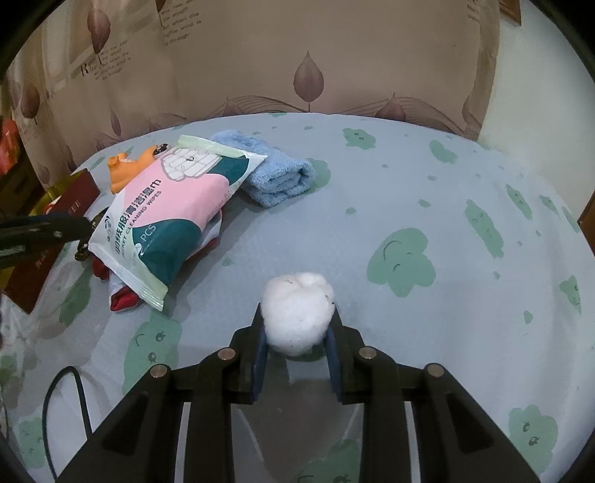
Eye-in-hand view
> How far is the folded blue towel at (275,174) away from the point at (262,433)?
16.8 cm.
> Compute the depth of the folded blue towel at (275,174) in camera coordinates.
16.5 cm.
> What's the depth to the point at (481,159)?
24.7 cm.
> I need to know: is the point at (373,149) nearer the camera than the point at (240,377) is? True or false?
False.
